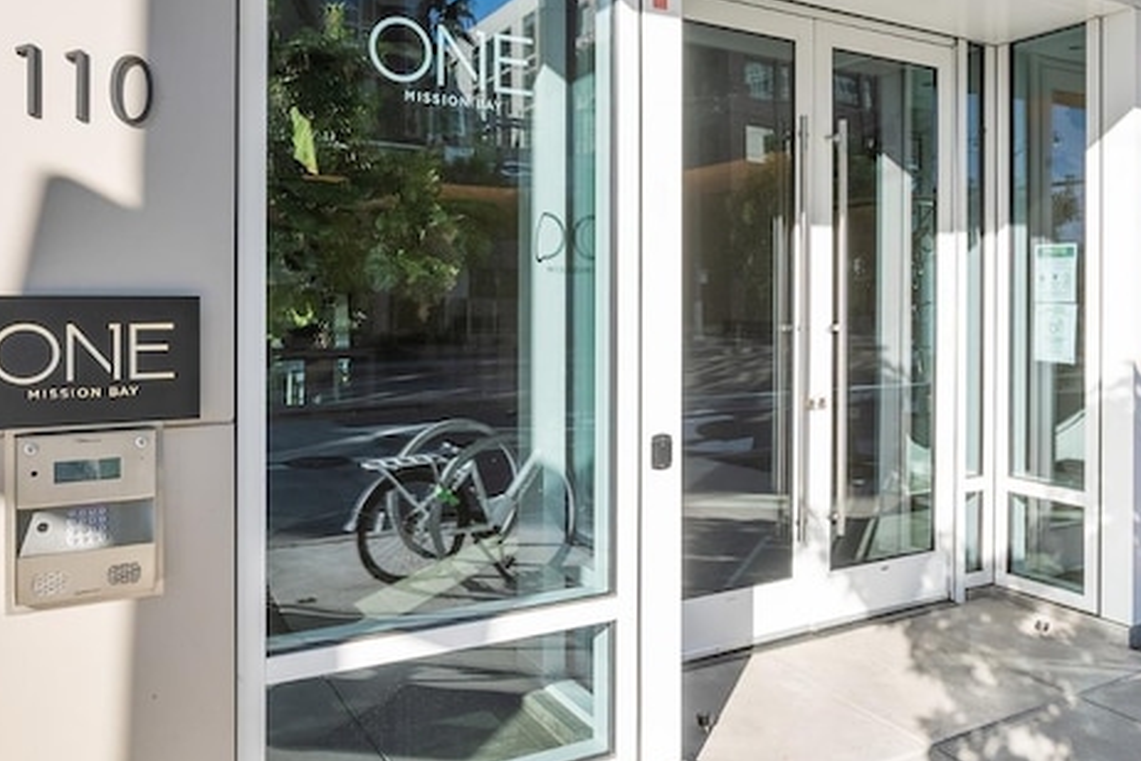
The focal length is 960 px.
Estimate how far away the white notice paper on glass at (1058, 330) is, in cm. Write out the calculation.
Edge pixels: (1055, 303), (1055, 363)
Actual size ≈ 27.3 cm
Size in the image = 363 - 303 = 60 px
Depth = focal length × actual size / size in the image = 960 × 27.3 / 60 = 436.8 cm
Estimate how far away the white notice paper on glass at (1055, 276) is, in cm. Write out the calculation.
Edge pixels: (1055, 242), (1055, 303)
Actual size ≈ 27.5 cm
Size in the image = 303 - 242 = 61 px
Depth = focal length × actual size / size in the image = 960 × 27.5 / 61 = 432.8 cm
